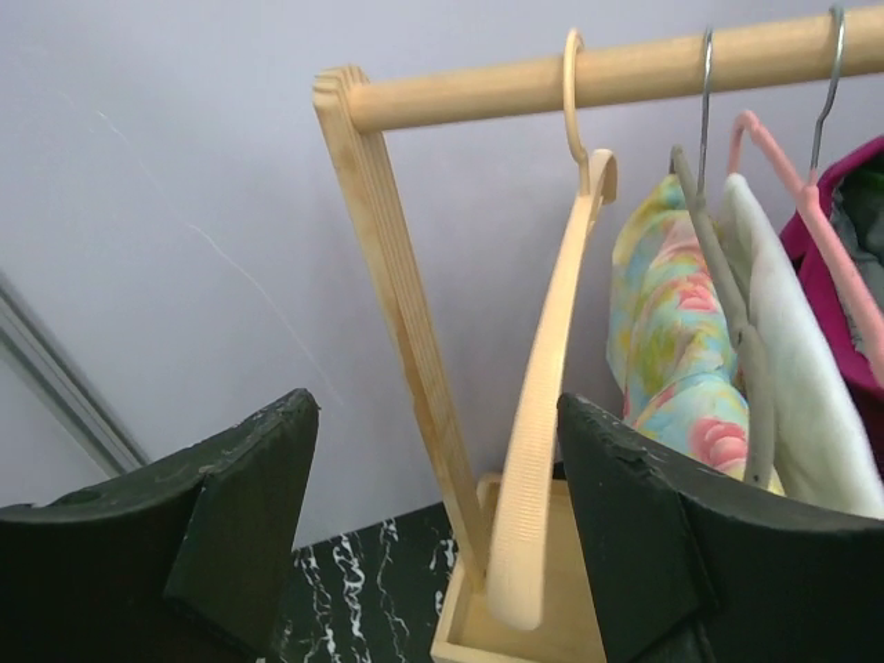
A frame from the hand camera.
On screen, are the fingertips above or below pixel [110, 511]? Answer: above
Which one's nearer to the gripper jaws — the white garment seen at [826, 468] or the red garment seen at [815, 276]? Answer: white garment
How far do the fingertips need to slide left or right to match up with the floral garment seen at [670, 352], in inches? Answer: right 5.4
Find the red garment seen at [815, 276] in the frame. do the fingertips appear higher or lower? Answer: lower
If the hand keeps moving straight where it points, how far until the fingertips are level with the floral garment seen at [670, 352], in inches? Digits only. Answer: 4.8
